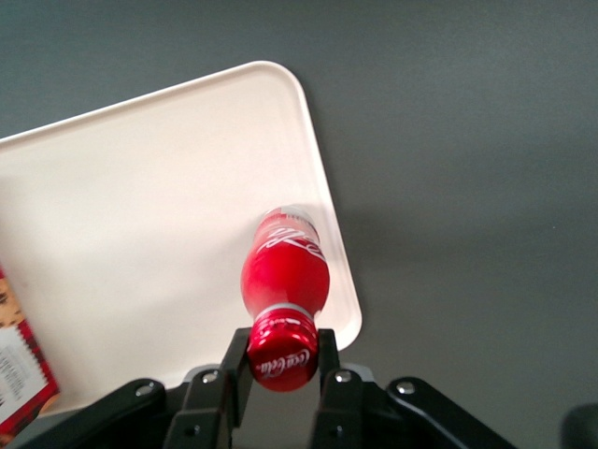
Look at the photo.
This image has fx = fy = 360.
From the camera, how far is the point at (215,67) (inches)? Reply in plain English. That's 11.4 inches.
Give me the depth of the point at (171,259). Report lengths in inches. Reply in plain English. I'd estimate 12.8 inches.
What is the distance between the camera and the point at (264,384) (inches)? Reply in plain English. 5.0 inches or so.
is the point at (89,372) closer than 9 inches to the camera Nope
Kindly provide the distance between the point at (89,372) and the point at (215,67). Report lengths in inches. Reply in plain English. Close to 12.3 inches.
